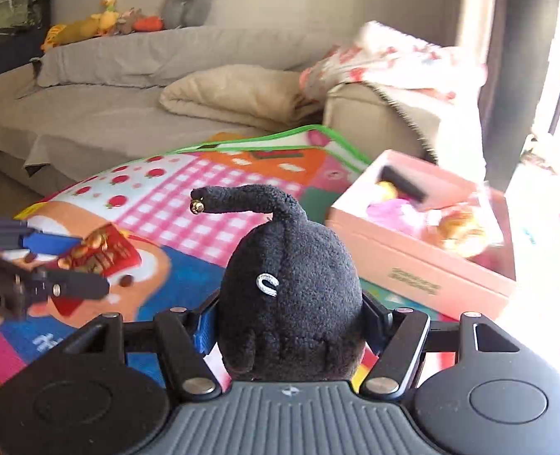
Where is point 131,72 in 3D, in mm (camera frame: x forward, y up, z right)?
(1309, 780, -761)

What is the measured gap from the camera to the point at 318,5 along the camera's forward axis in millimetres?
1083

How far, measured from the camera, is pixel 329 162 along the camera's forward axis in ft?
1.70

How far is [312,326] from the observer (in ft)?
0.32

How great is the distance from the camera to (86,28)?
4.522 feet

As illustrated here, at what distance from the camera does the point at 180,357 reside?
0.218ft

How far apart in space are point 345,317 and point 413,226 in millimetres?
230

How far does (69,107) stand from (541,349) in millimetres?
1617

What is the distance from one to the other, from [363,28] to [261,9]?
0.89 meters

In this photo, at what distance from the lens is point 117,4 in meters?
1.36

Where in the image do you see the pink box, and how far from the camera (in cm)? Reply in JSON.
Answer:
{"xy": [423, 265], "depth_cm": 26.1}

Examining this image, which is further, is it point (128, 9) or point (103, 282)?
point (128, 9)

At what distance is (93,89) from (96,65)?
23.5 cm

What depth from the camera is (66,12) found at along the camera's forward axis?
1.50 m

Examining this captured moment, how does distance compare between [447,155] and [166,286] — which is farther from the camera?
[447,155]

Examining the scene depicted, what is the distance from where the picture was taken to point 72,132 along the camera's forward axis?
84.5 centimetres

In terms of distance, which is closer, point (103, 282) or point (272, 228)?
point (272, 228)

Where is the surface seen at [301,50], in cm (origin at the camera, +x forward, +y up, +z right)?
(102.1, 65.6, 7.5)

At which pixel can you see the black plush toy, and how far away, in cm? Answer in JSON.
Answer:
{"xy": [290, 299], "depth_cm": 9.9}
